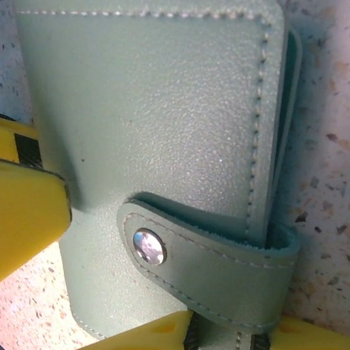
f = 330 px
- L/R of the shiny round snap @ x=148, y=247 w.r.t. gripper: Left.
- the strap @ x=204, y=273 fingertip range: 0.028 m.
